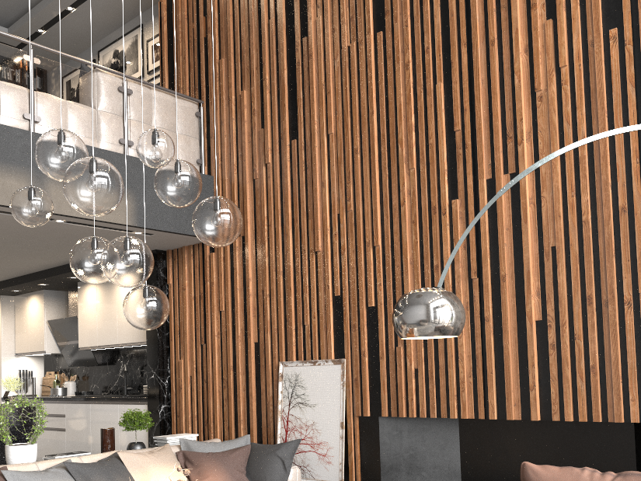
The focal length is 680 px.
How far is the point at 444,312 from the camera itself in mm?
2839

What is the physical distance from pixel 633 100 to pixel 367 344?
241 centimetres

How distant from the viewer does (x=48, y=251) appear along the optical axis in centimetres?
683

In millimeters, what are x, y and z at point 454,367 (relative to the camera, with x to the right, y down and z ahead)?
(932, 879, 4642)

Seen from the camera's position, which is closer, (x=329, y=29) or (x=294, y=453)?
(x=294, y=453)

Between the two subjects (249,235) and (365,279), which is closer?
(365,279)

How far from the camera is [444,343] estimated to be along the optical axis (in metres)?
4.73

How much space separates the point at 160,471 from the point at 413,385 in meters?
1.94

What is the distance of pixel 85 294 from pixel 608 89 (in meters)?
6.19

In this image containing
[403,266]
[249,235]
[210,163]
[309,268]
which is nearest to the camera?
[403,266]

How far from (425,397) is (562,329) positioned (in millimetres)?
1112

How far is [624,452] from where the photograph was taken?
14.0 ft

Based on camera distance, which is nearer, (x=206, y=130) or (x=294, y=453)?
(x=294, y=453)

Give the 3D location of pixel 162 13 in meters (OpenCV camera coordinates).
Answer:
(-1.63, -2.32, 7.43)

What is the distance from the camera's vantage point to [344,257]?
542 cm

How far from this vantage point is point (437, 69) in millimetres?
5064

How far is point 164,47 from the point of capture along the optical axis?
24.1ft

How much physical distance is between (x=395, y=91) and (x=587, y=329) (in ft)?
7.54

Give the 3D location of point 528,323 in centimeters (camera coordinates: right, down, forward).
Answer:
(133, 53, 431)

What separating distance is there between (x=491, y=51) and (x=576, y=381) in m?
2.25

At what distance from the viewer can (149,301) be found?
3438 mm

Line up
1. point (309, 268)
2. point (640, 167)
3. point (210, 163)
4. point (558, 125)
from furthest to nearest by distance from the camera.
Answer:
point (210, 163) → point (309, 268) → point (558, 125) → point (640, 167)

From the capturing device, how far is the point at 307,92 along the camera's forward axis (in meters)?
5.91
